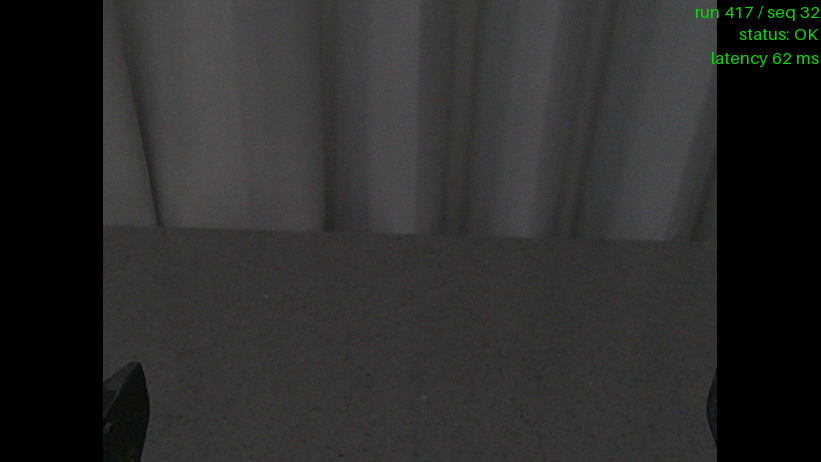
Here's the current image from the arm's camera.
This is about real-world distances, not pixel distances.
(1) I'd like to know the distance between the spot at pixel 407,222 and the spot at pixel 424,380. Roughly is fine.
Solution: 221 mm.
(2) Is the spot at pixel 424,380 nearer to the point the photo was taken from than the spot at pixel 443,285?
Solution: Yep.
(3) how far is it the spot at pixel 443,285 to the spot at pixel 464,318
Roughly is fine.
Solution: 50 mm.
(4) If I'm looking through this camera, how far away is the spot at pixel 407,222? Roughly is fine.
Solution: 696 mm.
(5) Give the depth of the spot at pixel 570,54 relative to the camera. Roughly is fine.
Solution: 621 mm.
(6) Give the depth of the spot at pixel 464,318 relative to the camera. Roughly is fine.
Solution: 575 mm.
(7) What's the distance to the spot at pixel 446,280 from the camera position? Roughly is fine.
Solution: 622 mm.
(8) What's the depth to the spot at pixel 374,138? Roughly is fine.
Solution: 655 mm.
